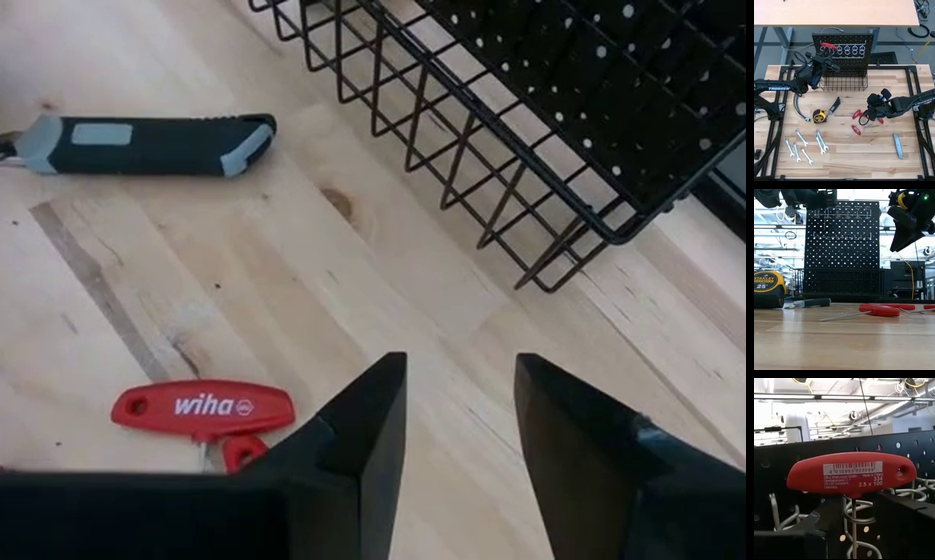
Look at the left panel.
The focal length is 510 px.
Input: Less than 0.16 meters between the lens and pixel (366, 321)? (yes/no)
Output: no
Input: Less than 0.2 meters between the lens and pixel (528, 98)? (yes/no)
Output: no
Input: Less than 0.11 meters between the lens and pixel (22, 400)? (yes/no)
Output: no
Input: Less than 0.05 meters between the lens and pixel (139, 529)? (yes/no)
Output: yes
